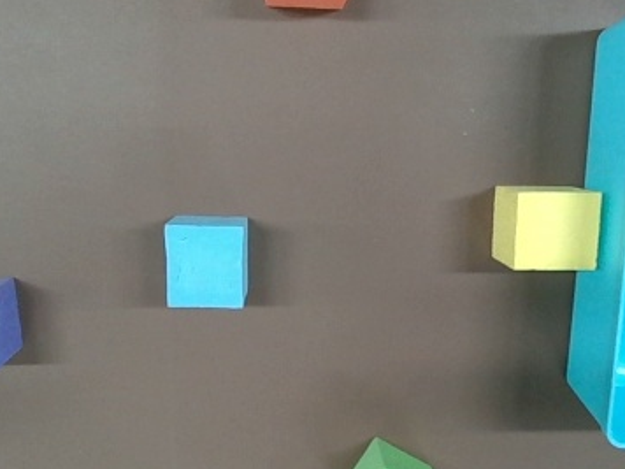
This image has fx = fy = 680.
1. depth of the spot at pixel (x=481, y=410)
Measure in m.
0.593 m
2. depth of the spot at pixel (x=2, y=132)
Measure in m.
0.546 m
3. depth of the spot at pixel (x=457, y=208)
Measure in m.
0.567 m
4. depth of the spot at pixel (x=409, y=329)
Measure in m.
0.580 m
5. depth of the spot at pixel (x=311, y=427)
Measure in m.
0.591 m
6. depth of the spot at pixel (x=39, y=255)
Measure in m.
0.561 m
